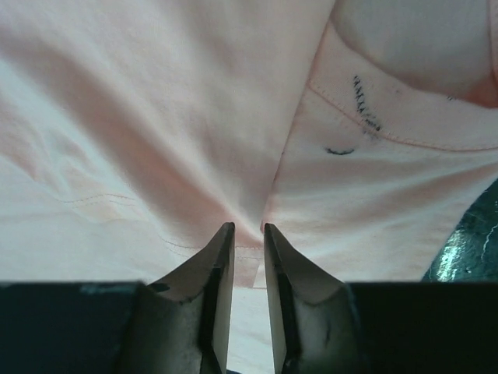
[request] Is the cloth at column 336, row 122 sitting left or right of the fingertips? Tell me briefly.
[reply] That's right.
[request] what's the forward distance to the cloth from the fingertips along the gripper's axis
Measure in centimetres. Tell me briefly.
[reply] That'd be 1.8 cm.
